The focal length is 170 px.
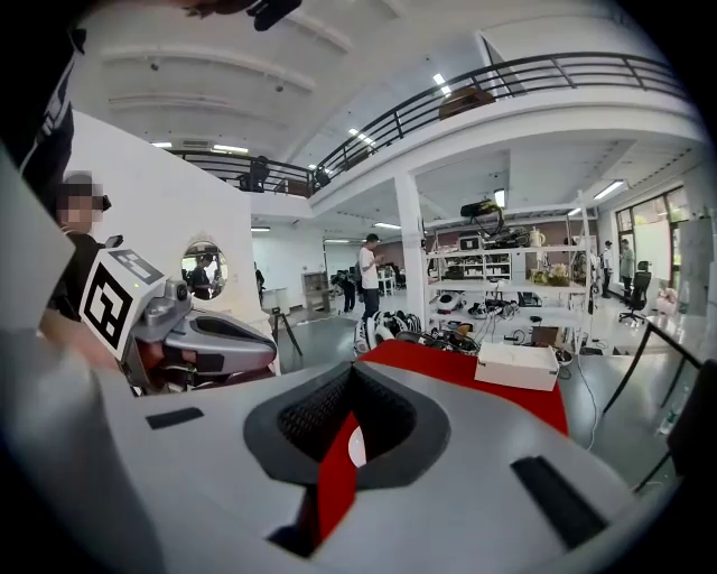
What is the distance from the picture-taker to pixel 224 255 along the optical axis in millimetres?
1420

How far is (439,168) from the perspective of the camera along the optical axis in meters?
2.44

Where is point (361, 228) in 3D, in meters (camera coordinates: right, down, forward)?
(0.127, -1.688, 5.211)

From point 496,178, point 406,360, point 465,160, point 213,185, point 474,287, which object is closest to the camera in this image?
point 406,360

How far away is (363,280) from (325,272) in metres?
3.00

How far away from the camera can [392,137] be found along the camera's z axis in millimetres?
2496

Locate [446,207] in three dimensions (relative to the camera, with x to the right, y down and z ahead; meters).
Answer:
(2.530, -2.087, 4.264)

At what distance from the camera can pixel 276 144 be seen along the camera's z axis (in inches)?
178.04

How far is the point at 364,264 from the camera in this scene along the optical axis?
2.51 meters

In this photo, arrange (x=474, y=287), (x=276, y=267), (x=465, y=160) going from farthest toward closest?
(x=276, y=267) → (x=465, y=160) → (x=474, y=287)

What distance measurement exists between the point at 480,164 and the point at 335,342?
3.85m

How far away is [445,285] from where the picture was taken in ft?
6.97

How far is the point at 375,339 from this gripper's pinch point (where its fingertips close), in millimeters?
2012

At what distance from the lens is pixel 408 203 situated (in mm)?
2135

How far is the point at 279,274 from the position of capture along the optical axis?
14.598 feet

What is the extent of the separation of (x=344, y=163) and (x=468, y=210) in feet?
9.27

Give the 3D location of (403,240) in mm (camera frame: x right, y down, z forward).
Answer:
(652, -574, 2286)

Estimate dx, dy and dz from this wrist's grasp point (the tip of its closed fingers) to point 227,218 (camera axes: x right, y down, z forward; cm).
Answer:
(-133.3, -71.1, 133.9)

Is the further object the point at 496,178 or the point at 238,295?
the point at 496,178

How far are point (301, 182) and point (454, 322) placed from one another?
178.42 inches

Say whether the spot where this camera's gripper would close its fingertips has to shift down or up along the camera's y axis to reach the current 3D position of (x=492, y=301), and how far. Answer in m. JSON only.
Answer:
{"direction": "down", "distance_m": 0.191}

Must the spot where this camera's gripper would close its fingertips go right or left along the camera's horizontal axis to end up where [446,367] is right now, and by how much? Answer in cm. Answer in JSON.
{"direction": "right", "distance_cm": 32.2}

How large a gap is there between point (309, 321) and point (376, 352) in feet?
11.28

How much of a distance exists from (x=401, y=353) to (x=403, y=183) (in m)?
2.25

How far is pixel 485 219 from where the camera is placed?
1735mm

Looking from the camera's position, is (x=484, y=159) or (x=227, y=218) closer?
(x=227, y=218)
